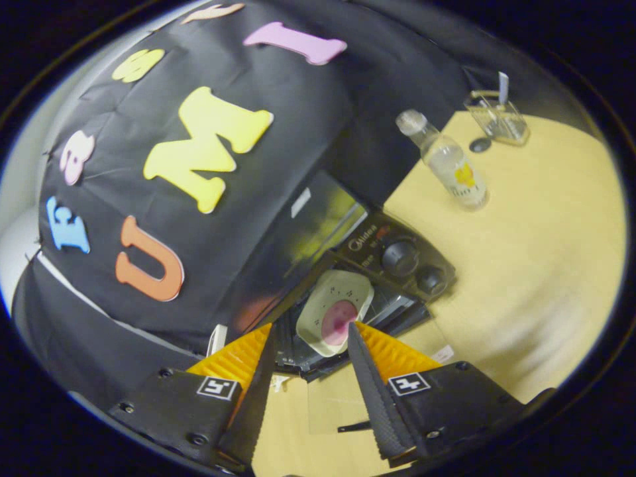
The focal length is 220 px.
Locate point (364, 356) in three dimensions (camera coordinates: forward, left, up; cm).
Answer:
(9.5, -2.6, -7.1)

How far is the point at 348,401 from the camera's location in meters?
0.243

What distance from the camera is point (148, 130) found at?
40.2 cm

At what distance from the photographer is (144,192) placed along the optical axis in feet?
1.604

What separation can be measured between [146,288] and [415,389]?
86.1 centimetres

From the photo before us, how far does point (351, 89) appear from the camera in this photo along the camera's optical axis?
41.3 cm

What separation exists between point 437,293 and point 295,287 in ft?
0.550

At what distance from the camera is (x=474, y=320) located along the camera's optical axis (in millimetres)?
191

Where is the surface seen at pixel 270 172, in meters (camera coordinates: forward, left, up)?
(0.509, 0.120, 0.193)

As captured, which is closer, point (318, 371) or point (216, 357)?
point (216, 357)

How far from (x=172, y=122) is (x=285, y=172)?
0.399 metres

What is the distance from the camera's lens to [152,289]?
57.5 cm

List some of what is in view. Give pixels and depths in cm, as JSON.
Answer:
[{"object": "open electric oven", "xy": [344, 265], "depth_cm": 18.4}]

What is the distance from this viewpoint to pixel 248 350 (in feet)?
0.325

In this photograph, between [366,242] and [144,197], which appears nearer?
[366,242]

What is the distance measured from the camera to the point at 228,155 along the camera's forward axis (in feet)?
1.568

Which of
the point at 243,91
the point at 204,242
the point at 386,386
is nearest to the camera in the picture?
the point at 386,386

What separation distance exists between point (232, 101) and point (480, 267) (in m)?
0.664
